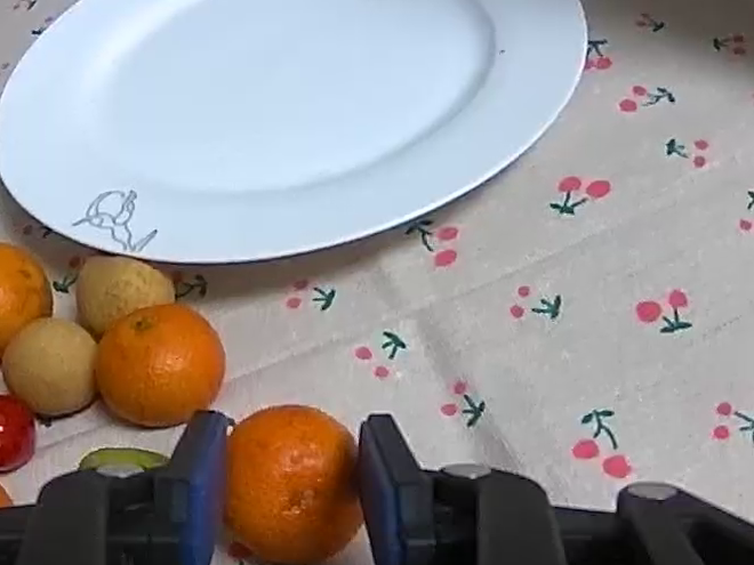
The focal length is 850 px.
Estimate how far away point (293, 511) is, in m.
0.141
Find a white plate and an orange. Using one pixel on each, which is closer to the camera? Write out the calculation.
White plate: pixel (302, 81), depth: about 28.7 cm
Orange: pixel (289, 462), depth: about 14.4 cm
Comparison: 14.4 < 28.7
Closer: orange
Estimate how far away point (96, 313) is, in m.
0.223
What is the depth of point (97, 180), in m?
0.260
